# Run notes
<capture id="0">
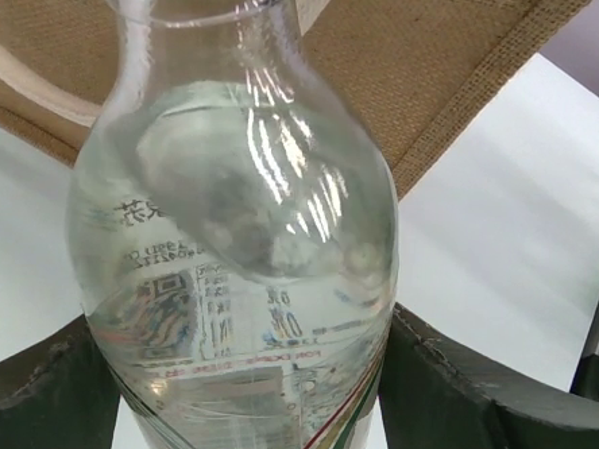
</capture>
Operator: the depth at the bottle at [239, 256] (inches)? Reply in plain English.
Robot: Maybe 3 in.
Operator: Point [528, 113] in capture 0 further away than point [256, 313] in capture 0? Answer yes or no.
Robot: Yes
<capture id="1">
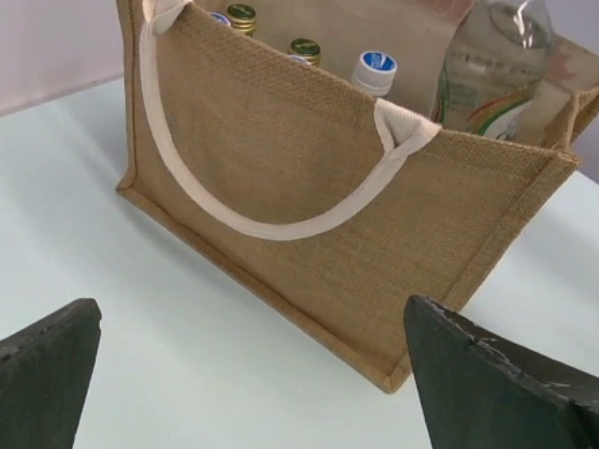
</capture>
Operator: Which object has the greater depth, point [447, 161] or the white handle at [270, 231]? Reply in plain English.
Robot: The white handle at [270, 231] is the more distant one.
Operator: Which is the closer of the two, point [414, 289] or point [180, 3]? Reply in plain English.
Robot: That's point [180, 3].
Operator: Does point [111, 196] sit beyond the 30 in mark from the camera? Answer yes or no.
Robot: No
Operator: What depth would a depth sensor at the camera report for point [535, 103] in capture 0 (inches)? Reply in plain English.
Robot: Around 23 in.
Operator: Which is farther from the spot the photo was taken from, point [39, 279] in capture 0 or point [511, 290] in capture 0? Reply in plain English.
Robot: Probably point [511, 290] in capture 0.
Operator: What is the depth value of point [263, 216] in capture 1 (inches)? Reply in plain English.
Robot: Depth: 15 in.
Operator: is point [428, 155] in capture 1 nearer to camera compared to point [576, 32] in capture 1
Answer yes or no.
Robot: Yes
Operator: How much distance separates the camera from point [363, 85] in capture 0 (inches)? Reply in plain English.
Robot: Roughly 9 in from the viewpoint.
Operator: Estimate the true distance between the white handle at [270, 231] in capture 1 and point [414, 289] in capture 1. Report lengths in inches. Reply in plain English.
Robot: It comes to 4 in.
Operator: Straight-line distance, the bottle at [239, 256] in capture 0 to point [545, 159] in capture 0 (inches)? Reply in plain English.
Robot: About 21 in, straight-line.
